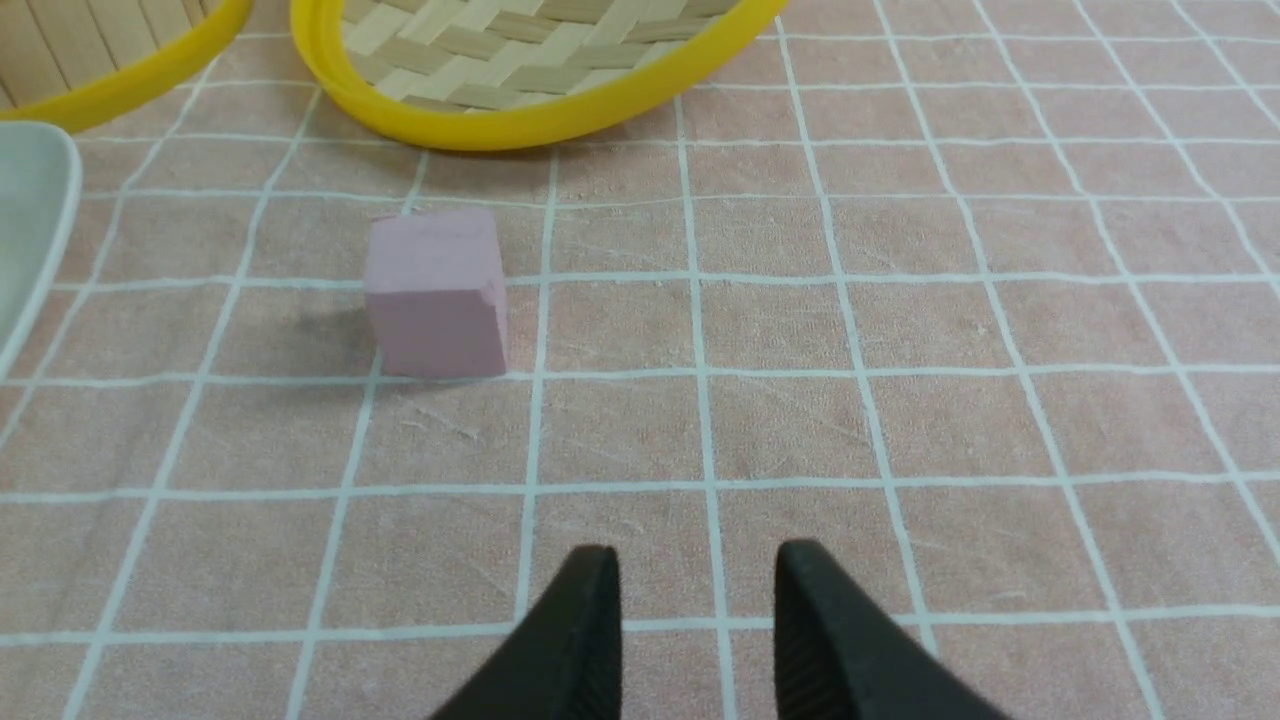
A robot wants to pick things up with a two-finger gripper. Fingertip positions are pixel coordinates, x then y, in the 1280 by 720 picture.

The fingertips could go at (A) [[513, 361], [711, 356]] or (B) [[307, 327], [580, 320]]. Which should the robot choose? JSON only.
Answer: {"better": "B", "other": "finger_hits_object"}

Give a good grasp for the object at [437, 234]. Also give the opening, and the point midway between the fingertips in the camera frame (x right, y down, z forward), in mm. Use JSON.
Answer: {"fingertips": [[347, 322], [541, 311]], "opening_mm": 57, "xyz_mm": [-63, -18, 269]}

